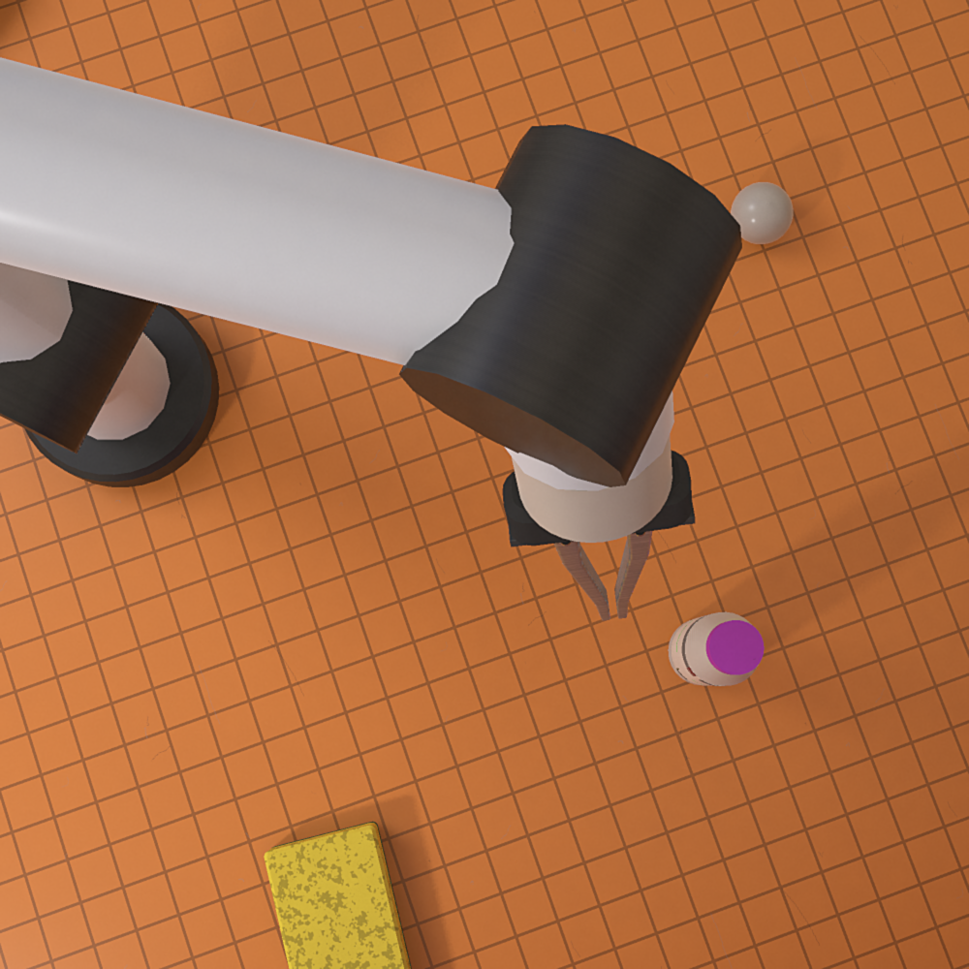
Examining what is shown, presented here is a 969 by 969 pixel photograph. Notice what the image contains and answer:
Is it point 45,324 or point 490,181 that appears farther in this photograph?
point 490,181

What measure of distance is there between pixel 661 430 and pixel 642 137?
17.49 inches

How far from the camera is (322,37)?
97.5 centimetres

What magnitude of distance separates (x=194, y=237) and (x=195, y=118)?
0.046m

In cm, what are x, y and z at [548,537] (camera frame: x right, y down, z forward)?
(2.9, 2.4, 65.1)

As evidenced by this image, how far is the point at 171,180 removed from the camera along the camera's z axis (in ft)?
1.637

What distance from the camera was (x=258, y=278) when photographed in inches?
20.00

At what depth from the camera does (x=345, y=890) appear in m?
0.873

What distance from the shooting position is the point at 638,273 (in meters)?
0.504

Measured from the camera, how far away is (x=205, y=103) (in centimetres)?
96.8

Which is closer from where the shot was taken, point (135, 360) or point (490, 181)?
point (135, 360)

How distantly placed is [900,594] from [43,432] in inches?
21.10

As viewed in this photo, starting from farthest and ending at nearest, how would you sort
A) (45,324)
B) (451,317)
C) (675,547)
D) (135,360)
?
(675,547)
(135,360)
(45,324)
(451,317)

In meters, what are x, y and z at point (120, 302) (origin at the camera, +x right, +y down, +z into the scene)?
(-0.185, -0.093, 0.737)

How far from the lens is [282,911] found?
87.2 cm

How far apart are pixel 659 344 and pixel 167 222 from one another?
177mm

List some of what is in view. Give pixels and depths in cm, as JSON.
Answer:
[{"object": "bottle", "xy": [716, 649], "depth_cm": 79.5}]

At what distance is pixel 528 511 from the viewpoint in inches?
24.89
